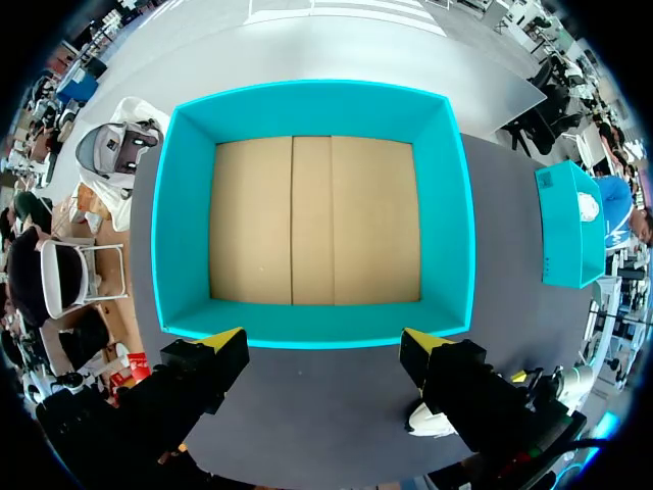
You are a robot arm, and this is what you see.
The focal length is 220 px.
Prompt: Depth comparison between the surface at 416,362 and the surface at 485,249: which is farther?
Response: The surface at 485,249.

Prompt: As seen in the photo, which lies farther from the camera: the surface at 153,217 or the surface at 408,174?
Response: The surface at 408,174.

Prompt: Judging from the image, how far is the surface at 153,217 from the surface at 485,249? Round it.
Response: Approximately 54 cm.

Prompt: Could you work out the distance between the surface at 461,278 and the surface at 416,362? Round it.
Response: Approximately 18 cm.

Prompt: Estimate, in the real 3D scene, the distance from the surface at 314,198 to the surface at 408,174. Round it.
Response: Approximately 17 cm.

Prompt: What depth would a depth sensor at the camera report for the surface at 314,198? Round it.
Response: Approximately 33 cm.

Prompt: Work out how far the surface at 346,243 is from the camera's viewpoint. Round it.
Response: Approximately 33 cm.

